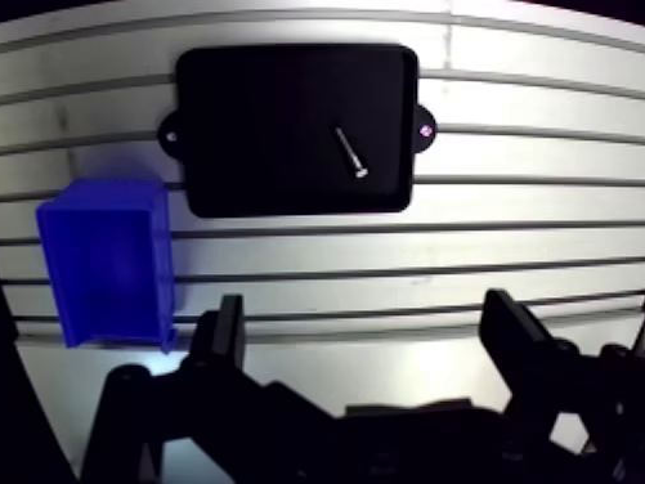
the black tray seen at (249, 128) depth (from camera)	41.0 cm
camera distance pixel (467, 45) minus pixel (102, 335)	-6.1 cm
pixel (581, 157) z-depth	46.0 cm
